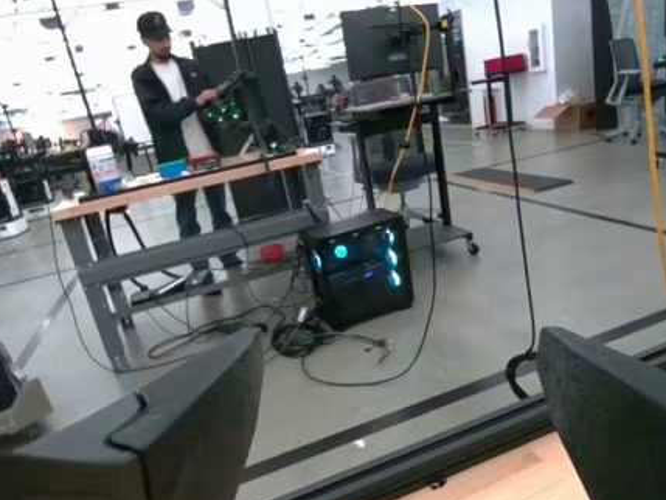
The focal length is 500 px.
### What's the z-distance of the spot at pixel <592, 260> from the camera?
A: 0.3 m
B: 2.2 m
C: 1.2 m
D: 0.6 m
B

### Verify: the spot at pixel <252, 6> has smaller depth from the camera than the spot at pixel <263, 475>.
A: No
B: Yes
A

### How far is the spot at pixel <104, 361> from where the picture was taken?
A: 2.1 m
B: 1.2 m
A

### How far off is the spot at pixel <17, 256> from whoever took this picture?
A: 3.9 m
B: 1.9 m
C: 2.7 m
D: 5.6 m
A

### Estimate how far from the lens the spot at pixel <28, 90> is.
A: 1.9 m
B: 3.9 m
B

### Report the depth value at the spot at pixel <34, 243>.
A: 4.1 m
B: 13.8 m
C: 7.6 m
A

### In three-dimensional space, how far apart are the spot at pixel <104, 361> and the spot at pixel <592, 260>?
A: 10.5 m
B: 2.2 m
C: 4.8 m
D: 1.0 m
B

